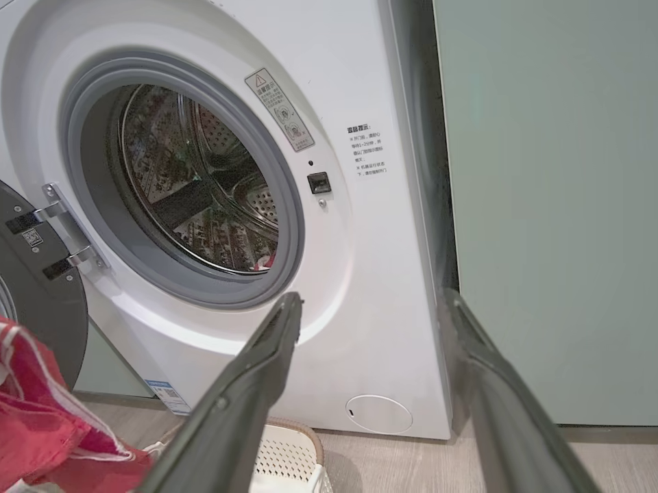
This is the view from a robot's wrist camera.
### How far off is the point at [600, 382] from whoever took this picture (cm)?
38 centimetres, roughly.

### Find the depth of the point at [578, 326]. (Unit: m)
I'd say 0.35 metres.

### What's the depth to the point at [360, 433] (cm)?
The point at [360, 433] sits about 61 centimetres away.

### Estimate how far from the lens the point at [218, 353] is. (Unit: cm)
I'd estimate 57 centimetres.

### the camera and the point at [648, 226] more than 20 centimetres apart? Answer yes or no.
yes

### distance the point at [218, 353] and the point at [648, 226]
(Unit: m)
Approximately 0.59 metres.

